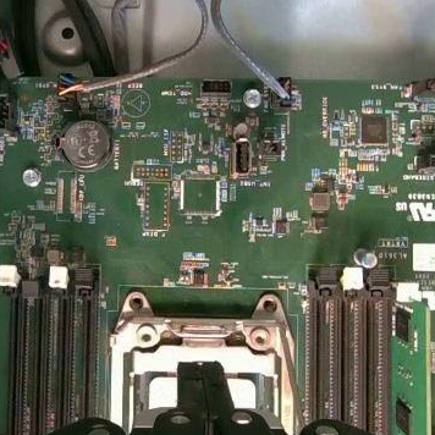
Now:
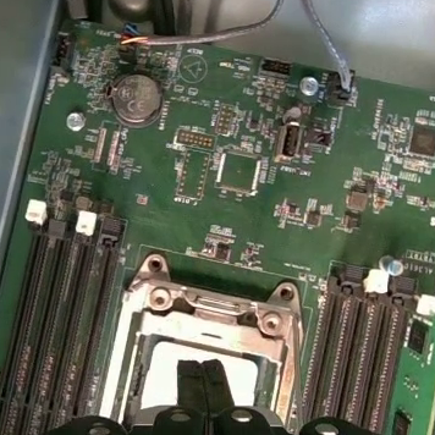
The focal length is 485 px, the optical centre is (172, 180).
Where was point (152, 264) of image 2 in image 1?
[133, 302]
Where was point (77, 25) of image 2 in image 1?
[16, 82]
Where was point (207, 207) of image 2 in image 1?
[175, 236]
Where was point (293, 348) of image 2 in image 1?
[286, 358]
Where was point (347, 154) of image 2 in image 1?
[302, 157]
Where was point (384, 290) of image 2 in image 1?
[360, 285]
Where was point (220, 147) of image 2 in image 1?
[177, 174]
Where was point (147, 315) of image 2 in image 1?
[137, 354]
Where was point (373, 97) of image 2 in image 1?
[316, 96]
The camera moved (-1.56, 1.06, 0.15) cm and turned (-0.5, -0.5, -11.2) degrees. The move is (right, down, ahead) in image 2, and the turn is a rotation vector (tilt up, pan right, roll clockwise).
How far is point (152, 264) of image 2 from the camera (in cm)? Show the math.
In image 1: (133, 302)
Lens distortion: small
Corrected for the turn = (133, 302) rotated by (0.5, 0.5, 11.2) degrees = (115, 288)
Disparity in x = 115 - 152 = -37 px
Pixels from centre = 115 - 172 = -57 px
Depth = (focal length * move right - pixels from centre * move ahead) / disparity = (485 * (-1.56) - (-57) * 0.15) / (-37) = (-756.6 - (-8.55)) / (-37) = -748.05 / (-37) = 20.2 cm
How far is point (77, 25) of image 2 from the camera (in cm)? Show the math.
In image 1: (16, 82)
Lens distortion: small
Corrected for the turn = (16, 82) rotated by (0.5, 0.5, 11.2) degrees = (43, 50)
Disparity in x = 43 - 77 = -34 px
Pixels from centre = 43 - 172 = -129 px
Depth = (focal length * move right - pixels from centre * move ahead) / disparity = (485 * (-1.56) - (-129) * 0.15) / (-34) = (-756.6 - (-19.35)) / (-34) = -737.25 / (-34) = 21.7 cm
